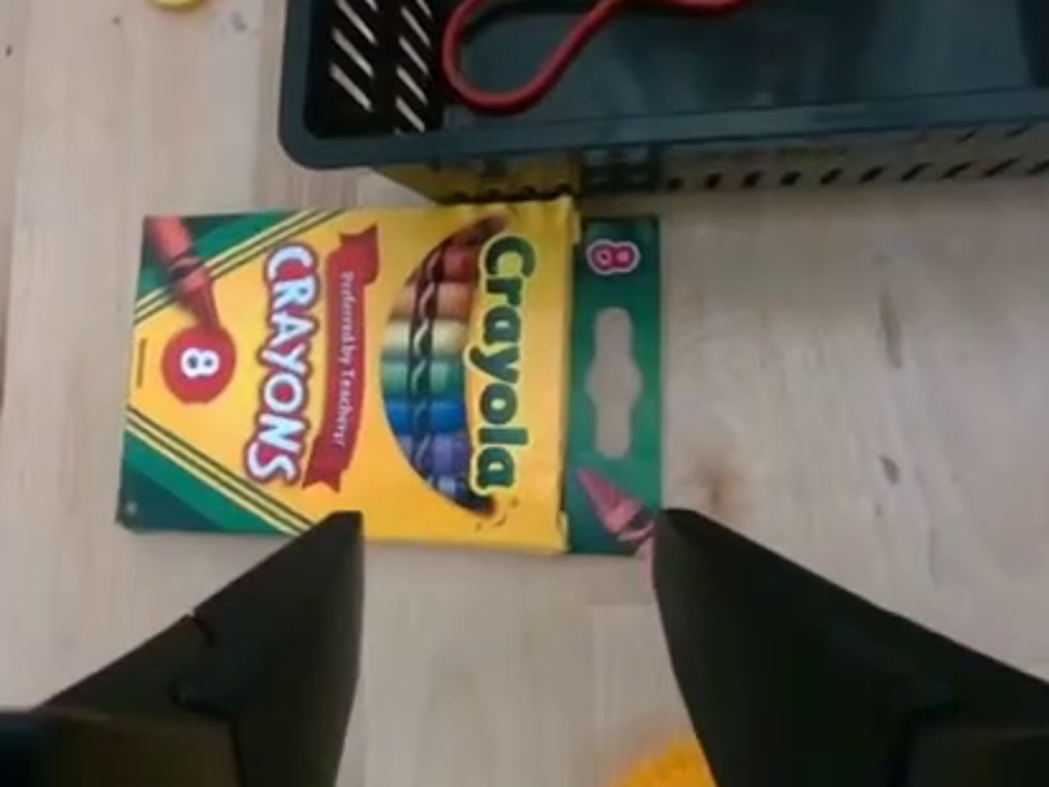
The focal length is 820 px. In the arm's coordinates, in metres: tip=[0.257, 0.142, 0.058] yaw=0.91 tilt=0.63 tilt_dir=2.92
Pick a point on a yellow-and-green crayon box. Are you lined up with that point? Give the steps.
Yellow-and-green crayon box: pixel (349, 338)
Where the gripper would land if lowered vertically: (562, 550)
Offset right in the image ≈ -0.041 m
Offset up in the image ≈ 0.043 m
Image right, in the arm's axes = (cos(yaw), sin(yaw)) = (cos(0.91), sin(0.91)) = (0.614, 0.790)
Image up, in the arm's axes = (-sin(yaw), cos(yaw)) = (-0.790, 0.614)
Move = offset right × image right + offset up × image up = -0.041 × (0.614, 0.790) + 0.043 × (-0.790, 0.614) = (-0.059, -0.006) m
Target = tip + move = (0.257, 0.142) + (-0.059, -0.006) = (0.198, 0.136) m
Distance to move = √((-0.059)² + (-0.006)²) = 0.059 m
Lined up (within 0.02 m)? 0.059 ≥ 0.02, so no
